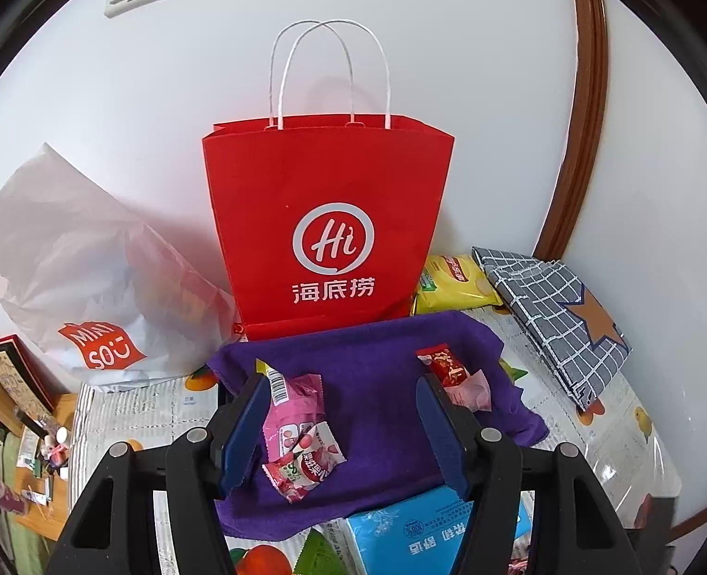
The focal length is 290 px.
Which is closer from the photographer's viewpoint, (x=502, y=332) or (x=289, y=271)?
(x=289, y=271)

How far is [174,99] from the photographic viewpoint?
0.234 meters

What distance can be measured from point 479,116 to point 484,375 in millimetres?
395

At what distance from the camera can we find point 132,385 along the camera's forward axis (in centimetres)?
27.5

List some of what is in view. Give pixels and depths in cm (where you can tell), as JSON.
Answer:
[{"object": "grey checked cloth", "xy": [554, 317], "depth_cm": 42.2}, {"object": "purple towel", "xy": [367, 354], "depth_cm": 35.8}, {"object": "red packet", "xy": [447, 366], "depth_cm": 32.6}, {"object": "red paper bag", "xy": [326, 215], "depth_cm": 26.4}, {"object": "white plastic bag", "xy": [84, 280]}, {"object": "yellow packet", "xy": [451, 284], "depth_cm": 42.7}]

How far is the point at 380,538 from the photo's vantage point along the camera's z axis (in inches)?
6.02

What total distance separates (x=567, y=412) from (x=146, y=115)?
67.5 cm

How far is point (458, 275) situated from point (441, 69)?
0.328 meters

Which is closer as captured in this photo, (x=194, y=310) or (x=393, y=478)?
(x=393, y=478)

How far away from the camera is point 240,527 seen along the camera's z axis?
16.5 centimetres

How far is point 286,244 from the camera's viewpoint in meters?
0.273

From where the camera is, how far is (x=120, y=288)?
0.625 feet

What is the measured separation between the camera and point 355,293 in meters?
0.337

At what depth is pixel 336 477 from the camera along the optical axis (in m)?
0.236

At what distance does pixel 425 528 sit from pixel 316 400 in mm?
153

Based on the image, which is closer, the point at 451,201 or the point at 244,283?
the point at 244,283

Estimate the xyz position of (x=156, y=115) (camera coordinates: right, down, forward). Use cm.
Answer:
(-23.2, -21.2, 23.5)

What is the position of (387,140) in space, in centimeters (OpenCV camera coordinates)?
(3.0, -13.0, 22.7)
